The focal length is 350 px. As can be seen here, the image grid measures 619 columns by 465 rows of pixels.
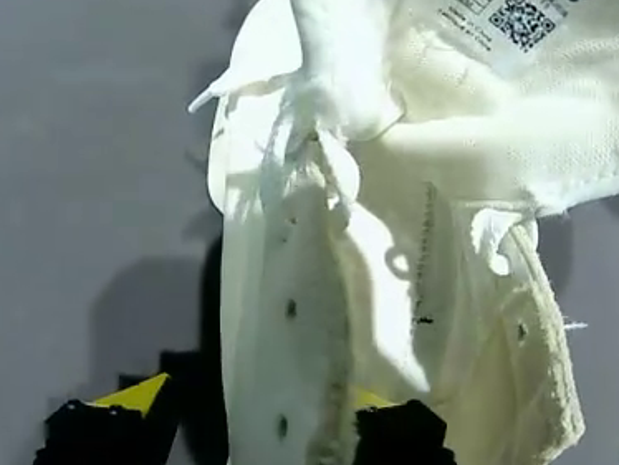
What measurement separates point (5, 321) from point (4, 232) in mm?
47

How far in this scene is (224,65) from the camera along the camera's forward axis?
0.554 ft

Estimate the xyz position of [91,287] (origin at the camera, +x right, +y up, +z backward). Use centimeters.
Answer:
(-9.7, -2.4, -13.5)

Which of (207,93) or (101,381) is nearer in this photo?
(101,381)

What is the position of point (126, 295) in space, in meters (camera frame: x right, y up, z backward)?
(-0.080, -0.027, -0.138)

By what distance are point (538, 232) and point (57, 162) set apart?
280 millimetres

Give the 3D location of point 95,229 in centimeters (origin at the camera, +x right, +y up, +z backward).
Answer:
(-9.8, 0.3, -14.0)

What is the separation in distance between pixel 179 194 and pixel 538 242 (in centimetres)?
20.9

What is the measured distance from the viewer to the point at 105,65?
156 mm

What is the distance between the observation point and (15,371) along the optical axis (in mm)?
117

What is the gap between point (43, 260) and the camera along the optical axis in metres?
0.132

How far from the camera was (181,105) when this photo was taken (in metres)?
0.160

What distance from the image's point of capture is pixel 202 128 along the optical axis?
0.523 feet

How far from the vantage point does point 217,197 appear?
5.93 inches

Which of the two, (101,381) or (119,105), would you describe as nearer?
(101,381)

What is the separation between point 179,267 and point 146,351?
0.041m

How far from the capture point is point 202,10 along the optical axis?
0.174 m

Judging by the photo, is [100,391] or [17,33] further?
[17,33]

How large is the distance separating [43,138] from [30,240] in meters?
0.057

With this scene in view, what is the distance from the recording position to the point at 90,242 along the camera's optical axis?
0.138 meters

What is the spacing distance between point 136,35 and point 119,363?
17.9 centimetres
